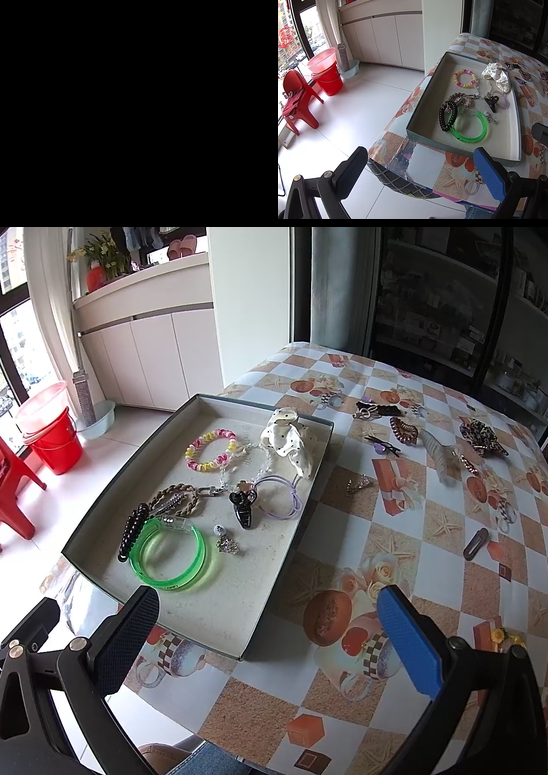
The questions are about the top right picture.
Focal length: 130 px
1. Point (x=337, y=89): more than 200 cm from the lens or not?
No
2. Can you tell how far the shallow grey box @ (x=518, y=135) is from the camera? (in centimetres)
Estimated at 17.5 cm.
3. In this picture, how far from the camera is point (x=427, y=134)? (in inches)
8.9 in.
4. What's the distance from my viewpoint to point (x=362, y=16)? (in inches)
Somewhere near 37.2 in.
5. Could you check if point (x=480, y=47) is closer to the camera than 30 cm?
No
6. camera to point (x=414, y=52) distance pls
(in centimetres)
It's about 107.1 cm away.
